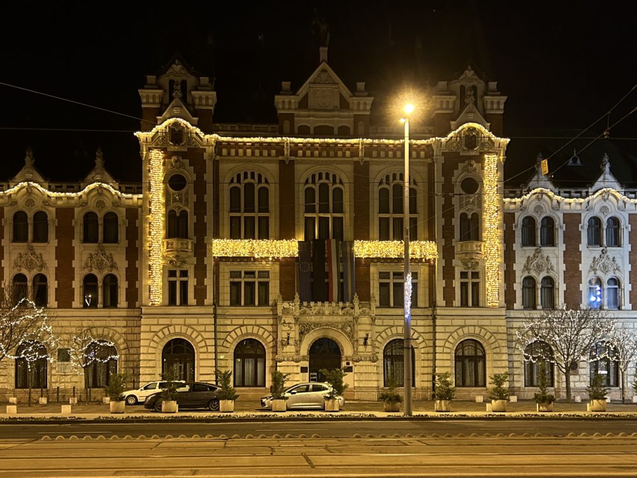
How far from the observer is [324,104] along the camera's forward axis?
5425cm

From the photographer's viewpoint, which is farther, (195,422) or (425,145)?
(425,145)

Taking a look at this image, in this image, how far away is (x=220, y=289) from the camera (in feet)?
175

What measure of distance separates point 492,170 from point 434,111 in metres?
4.88

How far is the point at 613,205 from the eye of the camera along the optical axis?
5631 centimetres

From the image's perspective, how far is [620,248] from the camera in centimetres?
5625

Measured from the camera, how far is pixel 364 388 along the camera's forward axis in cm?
5281

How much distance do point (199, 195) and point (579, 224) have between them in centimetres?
2285

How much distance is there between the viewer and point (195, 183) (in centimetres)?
5328

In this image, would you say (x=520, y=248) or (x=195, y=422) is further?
(x=520, y=248)

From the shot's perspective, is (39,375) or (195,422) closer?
(195,422)

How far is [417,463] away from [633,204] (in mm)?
38869

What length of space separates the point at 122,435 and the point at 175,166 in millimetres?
25395

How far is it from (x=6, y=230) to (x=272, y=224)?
1528cm

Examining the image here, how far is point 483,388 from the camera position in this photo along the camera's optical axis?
176 ft

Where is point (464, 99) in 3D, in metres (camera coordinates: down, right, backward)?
(-8.26, 8.67, -55.19)

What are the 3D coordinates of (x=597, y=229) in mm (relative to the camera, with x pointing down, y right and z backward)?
(-562, 16994, -56594)

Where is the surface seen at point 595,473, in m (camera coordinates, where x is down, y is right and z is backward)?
(5.19, 6.15, -20.62)

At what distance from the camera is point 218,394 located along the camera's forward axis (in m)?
45.3

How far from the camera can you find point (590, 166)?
6016 cm

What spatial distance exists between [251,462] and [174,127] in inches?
1319
